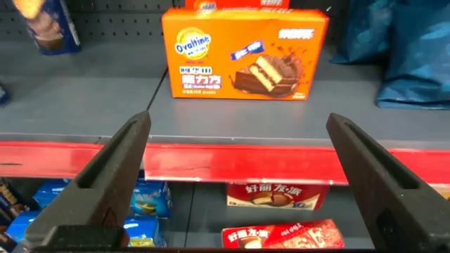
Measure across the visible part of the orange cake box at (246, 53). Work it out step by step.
Real size ≈ 18.9 cm
Edges: (166, 52), (318, 55)
Apparent size = √((318 − 166)² + (55 − 52)²) = 152 px
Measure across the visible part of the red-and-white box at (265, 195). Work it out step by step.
Real size ≈ 27.7 cm
Edges: (227, 194), (324, 198)
Apparent size = √((324 − 227)² + (198 − 194)²) = 97 px
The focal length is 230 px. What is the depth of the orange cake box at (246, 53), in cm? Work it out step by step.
Depth = focal length × real size / apparent size = 230 × 18.9 / 152 = 28.6 cm
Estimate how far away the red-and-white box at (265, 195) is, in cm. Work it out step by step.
Depth = focal length × real size / apparent size = 230 × 27.7 / 97 = 65.7 cm
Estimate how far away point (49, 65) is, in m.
0.41
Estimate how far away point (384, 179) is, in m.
0.08
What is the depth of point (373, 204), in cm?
8.5
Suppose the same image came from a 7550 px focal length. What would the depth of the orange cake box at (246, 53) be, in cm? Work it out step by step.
Depth = focal length × real size / apparent size = 7550 × 18.9 / 152 = 938.8 cm
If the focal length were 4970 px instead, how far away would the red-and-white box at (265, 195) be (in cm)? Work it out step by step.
Depth = focal length × real size / apparent size = 4970 × 27.7 / 97 = 1419.3 cm
